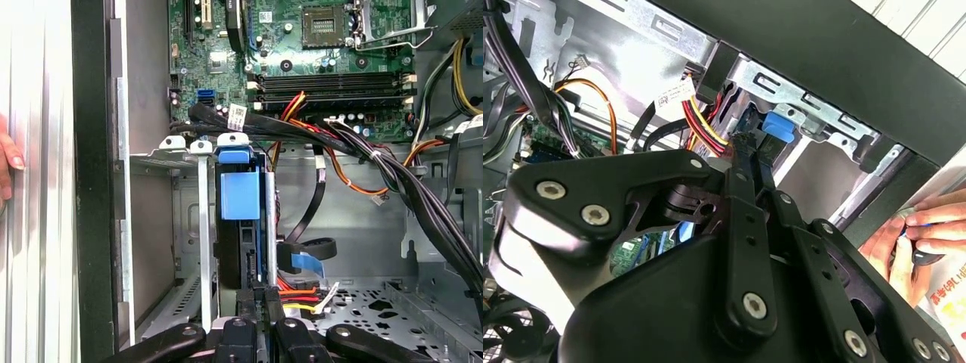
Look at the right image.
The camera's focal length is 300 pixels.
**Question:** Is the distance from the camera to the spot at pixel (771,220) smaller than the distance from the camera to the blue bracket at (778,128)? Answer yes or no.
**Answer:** yes

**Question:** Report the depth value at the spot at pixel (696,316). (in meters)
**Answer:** 0.063 m

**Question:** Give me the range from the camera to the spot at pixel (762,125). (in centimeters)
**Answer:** 16.0 cm

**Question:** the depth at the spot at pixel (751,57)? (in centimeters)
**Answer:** 12.3 cm

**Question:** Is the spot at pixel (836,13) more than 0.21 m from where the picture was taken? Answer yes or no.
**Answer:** no

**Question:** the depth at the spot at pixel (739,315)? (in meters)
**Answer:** 0.059 m

